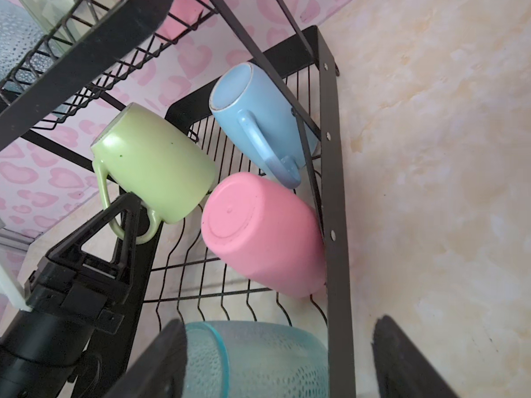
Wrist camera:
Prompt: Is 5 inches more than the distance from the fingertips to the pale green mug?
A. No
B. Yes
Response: A. No

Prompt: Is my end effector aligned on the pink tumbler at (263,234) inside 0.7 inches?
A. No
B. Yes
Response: A. No

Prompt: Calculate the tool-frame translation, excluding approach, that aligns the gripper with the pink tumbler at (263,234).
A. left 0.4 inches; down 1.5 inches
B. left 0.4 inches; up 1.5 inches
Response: A. left 0.4 inches; down 1.5 inches

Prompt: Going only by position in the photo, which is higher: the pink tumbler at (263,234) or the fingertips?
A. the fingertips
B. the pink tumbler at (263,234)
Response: B. the pink tumbler at (263,234)

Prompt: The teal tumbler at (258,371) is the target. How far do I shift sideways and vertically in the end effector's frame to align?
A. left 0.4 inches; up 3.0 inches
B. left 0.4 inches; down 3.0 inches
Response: B. left 0.4 inches; down 3.0 inches

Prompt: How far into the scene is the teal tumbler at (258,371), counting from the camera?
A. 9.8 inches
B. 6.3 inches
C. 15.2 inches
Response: B. 6.3 inches

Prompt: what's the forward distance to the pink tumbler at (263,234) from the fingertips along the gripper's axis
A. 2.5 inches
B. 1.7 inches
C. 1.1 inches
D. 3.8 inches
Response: D. 3.8 inches

